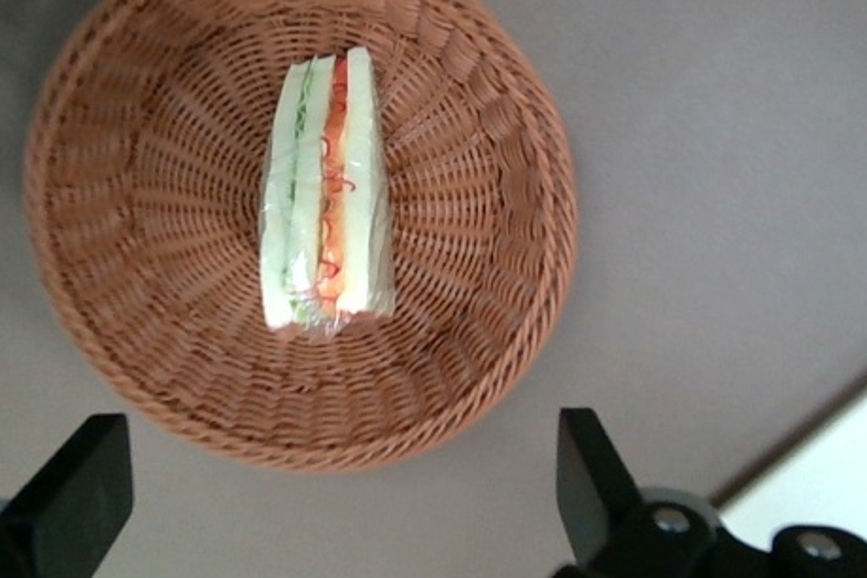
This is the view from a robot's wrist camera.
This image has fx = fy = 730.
Along the gripper's pointing direction, the sandwich near [322, 191] lies ahead of the fingertips by 7.0 inches.
In the left-right direction, the sandwich near [322, 191] is displaced from the claw by 1.6 inches left.
Seen from the hand camera, aiming at the sandwich near [322, 191] calls for a shift up.
